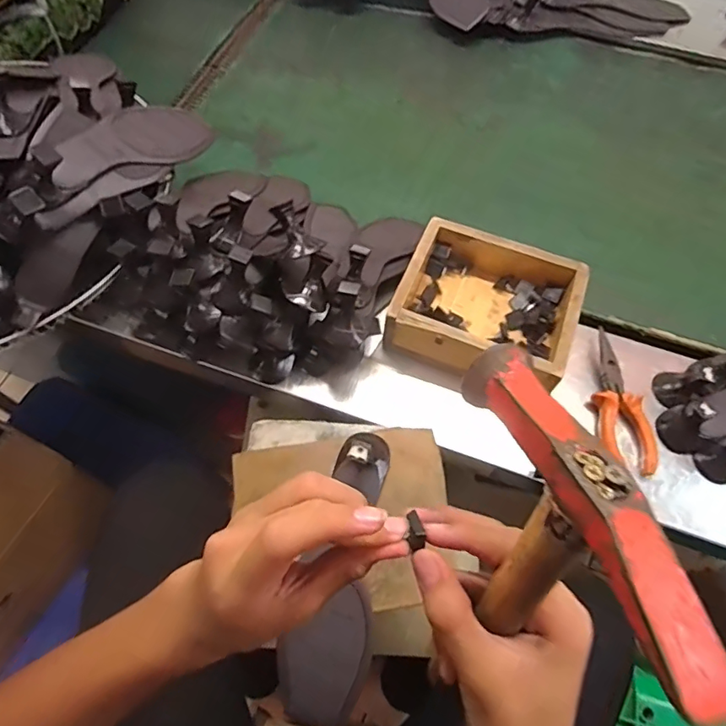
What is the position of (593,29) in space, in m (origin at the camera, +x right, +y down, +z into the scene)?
(0.384, -0.554, 0.852)

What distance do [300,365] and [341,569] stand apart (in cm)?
32.2

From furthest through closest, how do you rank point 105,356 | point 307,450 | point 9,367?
point 9,367 > point 105,356 > point 307,450

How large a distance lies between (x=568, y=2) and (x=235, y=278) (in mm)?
778

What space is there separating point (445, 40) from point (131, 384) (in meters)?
1.006

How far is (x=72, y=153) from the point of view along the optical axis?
49.2 centimetres

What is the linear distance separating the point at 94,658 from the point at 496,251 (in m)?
0.507

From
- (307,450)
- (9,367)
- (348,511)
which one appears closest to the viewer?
(348,511)

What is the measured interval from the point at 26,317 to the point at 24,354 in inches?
45.03

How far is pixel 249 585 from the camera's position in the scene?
0.710 ft

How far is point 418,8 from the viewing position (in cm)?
88.9

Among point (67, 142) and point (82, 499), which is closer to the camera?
point (67, 142)

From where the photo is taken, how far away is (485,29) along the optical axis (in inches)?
33.56

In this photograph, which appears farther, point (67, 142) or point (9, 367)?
point (9, 367)

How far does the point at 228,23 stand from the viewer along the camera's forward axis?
34.66 inches

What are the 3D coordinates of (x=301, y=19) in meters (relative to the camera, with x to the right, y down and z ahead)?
(-0.106, -0.594, 0.887)

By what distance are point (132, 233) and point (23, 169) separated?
0.103 metres

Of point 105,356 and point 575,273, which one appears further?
point 105,356

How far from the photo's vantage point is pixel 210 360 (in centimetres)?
56.4

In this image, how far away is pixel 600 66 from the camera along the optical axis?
0.805 meters

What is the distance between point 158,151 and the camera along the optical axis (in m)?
0.554

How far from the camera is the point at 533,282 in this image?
1.890 ft

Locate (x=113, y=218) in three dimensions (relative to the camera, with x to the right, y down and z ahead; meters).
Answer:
(-0.244, -0.142, 0.502)
